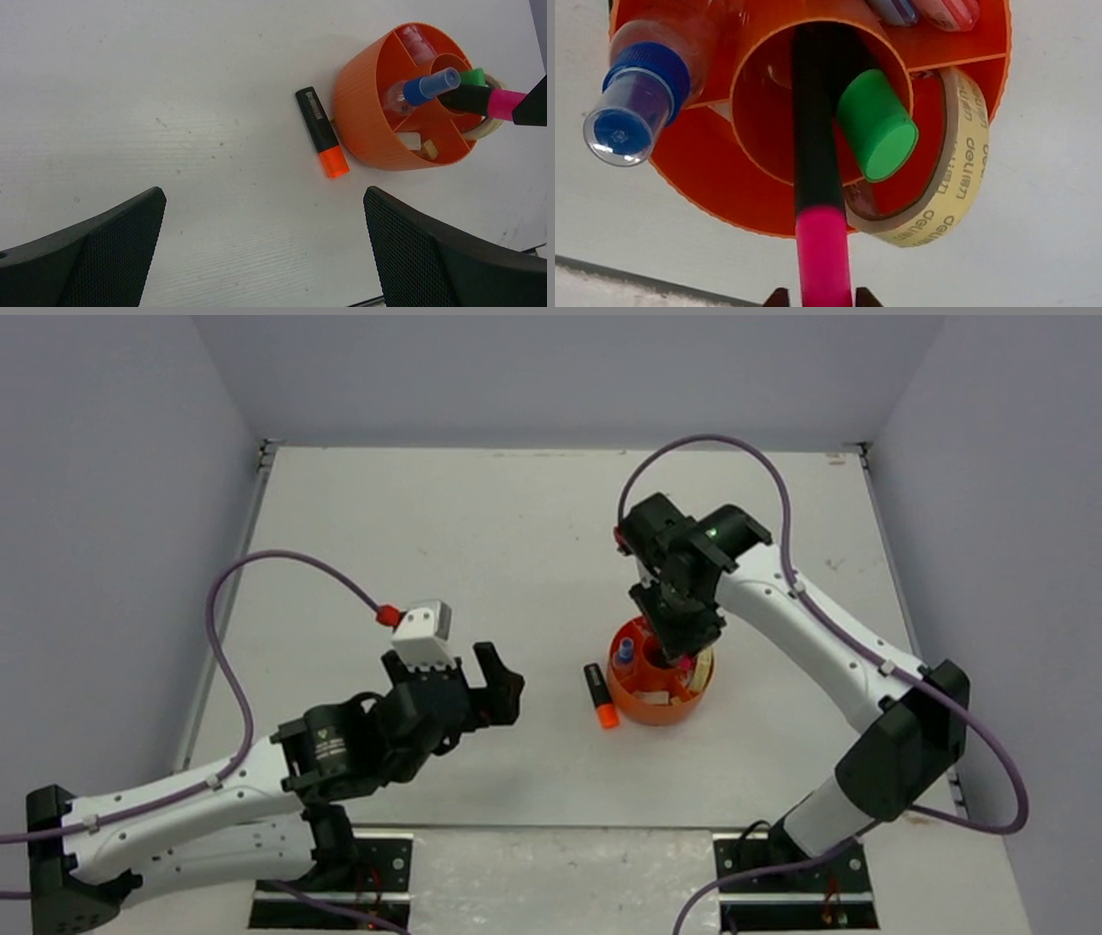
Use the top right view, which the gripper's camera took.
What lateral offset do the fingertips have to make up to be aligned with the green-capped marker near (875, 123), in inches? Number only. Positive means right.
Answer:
0.7
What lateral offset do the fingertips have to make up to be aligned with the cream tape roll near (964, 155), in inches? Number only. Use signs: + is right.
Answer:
2.0
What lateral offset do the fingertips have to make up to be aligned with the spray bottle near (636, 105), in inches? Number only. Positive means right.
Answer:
-1.8
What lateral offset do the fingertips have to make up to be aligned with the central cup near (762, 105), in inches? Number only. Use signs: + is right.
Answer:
-1.0
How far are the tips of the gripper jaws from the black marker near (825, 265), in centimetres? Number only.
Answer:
1.6
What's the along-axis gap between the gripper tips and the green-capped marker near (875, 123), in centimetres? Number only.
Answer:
4.9
